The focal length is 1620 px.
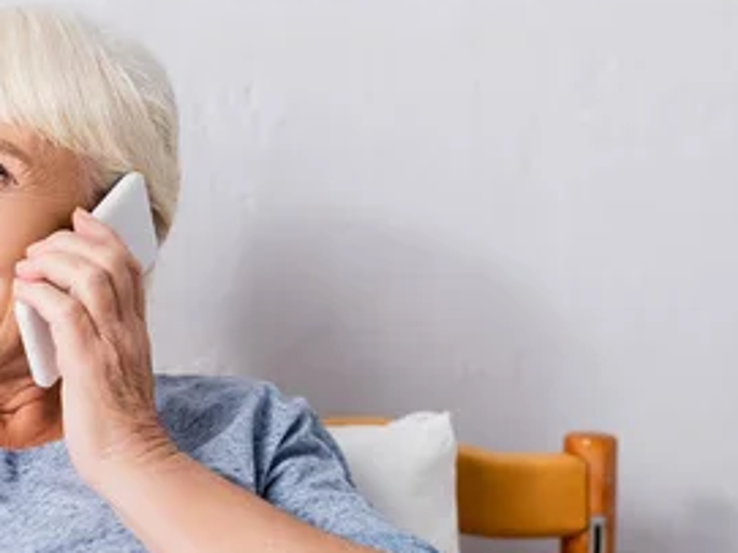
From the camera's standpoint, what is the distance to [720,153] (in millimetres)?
1818

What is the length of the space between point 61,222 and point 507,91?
2.18 ft

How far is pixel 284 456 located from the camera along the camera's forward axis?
1311 millimetres

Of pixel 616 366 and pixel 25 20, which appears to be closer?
pixel 25 20

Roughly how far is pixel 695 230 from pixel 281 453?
2.28ft

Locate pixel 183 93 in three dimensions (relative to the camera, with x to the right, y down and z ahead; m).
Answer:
(-0.20, -0.19, 1.71)

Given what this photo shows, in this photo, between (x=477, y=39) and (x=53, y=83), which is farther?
(x=477, y=39)

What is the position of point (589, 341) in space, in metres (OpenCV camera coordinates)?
(0.24, 0.07, 1.82)

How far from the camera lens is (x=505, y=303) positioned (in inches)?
70.8

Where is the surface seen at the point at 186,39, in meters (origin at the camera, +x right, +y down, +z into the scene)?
(-0.19, -0.25, 1.71)

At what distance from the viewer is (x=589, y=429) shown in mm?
1818

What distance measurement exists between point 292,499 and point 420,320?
0.57 meters

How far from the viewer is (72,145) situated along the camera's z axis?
4.11ft

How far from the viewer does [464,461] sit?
1.62 meters

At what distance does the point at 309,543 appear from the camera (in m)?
1.11

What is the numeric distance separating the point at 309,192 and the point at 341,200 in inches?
1.4

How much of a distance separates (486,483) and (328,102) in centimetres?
44

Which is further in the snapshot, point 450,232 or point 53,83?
point 450,232

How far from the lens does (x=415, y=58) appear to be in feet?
5.74

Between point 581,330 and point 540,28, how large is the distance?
33 centimetres

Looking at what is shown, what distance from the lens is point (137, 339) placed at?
118 cm
